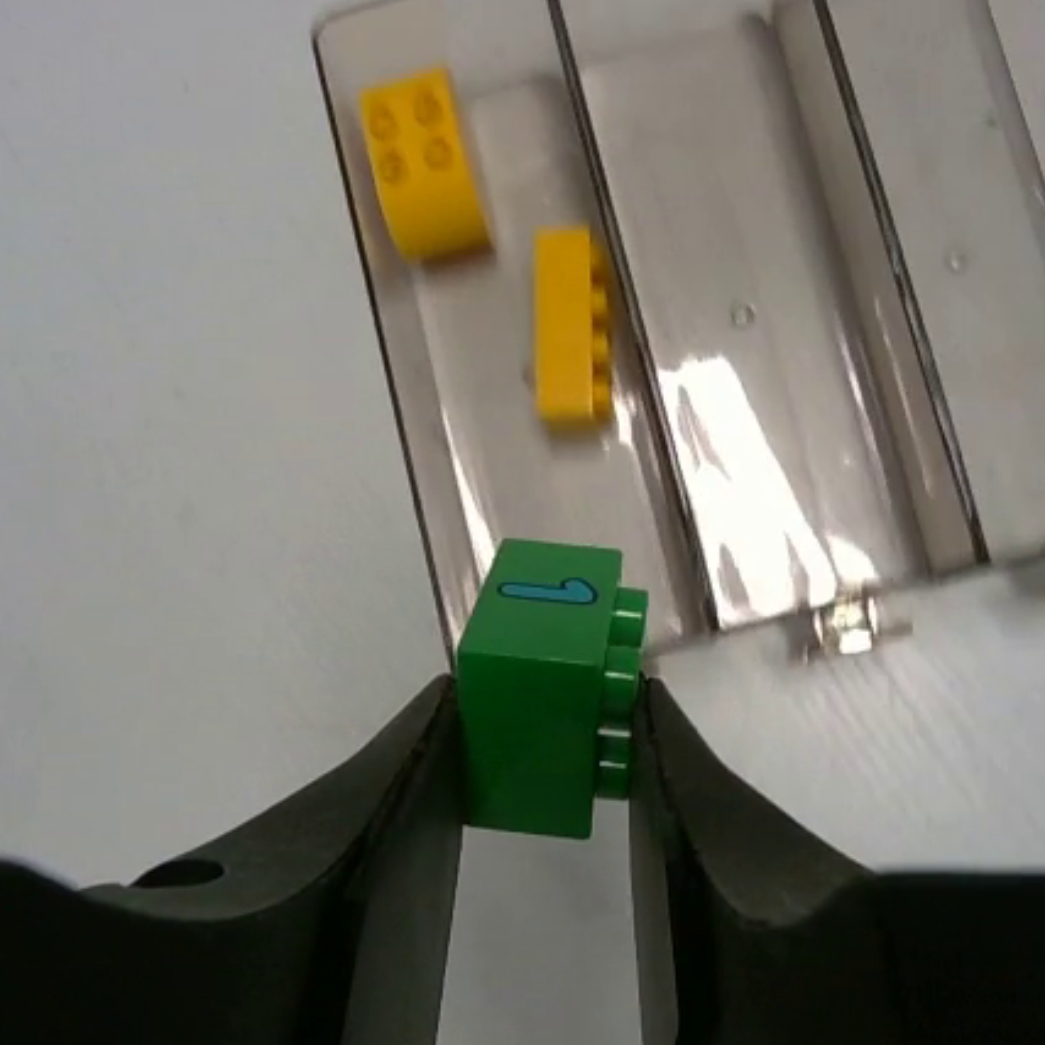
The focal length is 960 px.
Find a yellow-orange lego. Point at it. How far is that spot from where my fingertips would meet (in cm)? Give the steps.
Where the fingertips would meet: pixel (550, 699), depth ≈ 14.9 cm
Yellow-orange lego: pixel (429, 199), depth ≈ 31.9 cm
Forward = object depth − fingertip depth = 31.9 − 14.9 = 17.0 cm
Right of the fingertips ≈ -4.8 cm
Down from the fingertips ≈ -14.8 cm
Distance = √(forward² + right² + down²) = √(17.0² + (-4.8)² + (-14.8)²) = 23.0 cm
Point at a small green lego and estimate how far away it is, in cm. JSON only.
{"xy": [554, 637], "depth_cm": 14.0}
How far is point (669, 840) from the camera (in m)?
0.087
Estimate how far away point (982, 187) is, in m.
0.339
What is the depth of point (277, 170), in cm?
37.0
